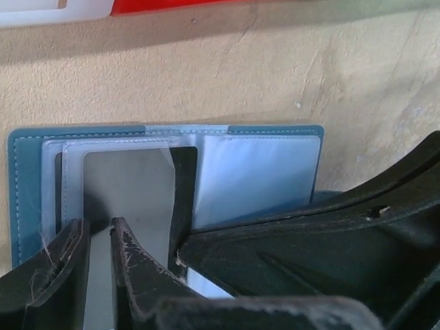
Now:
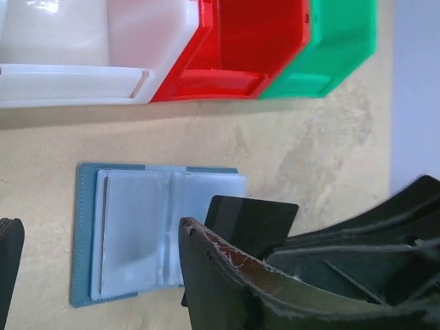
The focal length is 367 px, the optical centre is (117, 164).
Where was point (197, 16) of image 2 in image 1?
out of view
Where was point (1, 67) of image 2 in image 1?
out of view
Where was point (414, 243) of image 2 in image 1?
moved
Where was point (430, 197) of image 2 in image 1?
moved
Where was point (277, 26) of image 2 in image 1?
out of view
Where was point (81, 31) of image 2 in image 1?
out of view
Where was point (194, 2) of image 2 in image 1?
out of view
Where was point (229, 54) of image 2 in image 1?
out of view
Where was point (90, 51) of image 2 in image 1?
out of view
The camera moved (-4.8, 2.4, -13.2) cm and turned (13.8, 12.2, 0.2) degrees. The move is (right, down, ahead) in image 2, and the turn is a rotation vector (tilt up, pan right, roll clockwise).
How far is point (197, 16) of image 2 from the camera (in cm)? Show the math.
In image 1: out of view, so can't triangulate
Estimated depth ≈ 20.6 cm
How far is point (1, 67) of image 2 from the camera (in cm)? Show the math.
In image 1: out of view, so can't triangulate
Estimated depth ≈ 17.8 cm
